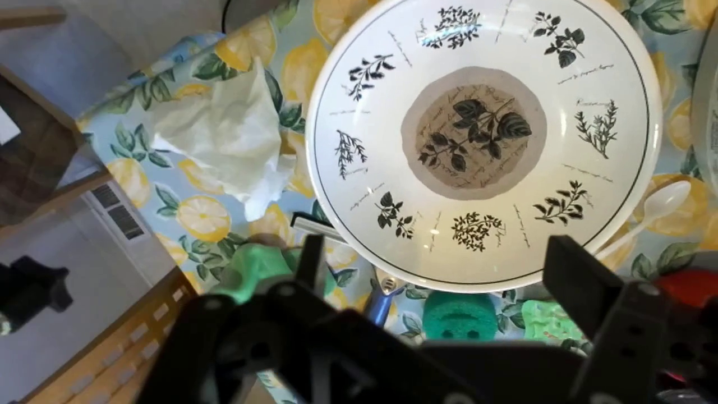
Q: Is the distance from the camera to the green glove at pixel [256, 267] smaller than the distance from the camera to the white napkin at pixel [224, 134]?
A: No.
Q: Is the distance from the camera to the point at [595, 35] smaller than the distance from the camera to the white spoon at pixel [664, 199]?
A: Yes.
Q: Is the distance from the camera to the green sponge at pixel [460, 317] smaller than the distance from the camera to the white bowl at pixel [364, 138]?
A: No.
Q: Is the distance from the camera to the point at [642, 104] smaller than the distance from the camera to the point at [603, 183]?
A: Yes.
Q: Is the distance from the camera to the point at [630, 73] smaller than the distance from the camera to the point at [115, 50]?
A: Yes.
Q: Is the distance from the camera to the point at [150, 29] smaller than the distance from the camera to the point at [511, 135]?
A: No.
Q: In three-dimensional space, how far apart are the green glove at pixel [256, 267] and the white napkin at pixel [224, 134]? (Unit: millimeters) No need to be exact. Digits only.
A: 198
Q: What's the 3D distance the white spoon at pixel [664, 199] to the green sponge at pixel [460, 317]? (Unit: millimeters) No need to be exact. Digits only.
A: 268
